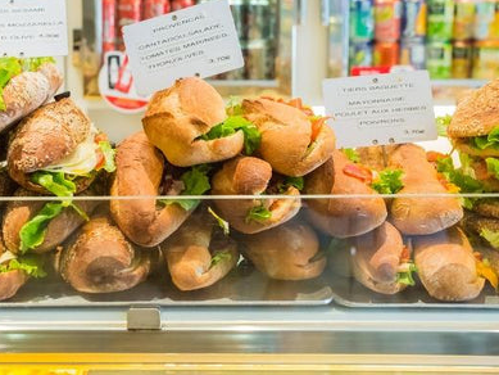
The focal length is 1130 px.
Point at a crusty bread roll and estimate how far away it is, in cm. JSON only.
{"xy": [12, 96], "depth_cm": 99.6}
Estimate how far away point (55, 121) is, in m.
1.006
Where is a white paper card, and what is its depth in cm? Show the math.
Pixel: (182, 45)
Opposite edges: (130, 62), (235, 30)
Size in the image = sqrt((235 - 130)^2 + (62 - 30)^2) = 110 px
Physical size ≈ 10.3 cm
Depth = focal length * physical size / size in the image = 1130 * 10.3 / 110 = 105.8 cm
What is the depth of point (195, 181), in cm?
98.4
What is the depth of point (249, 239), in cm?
98.4
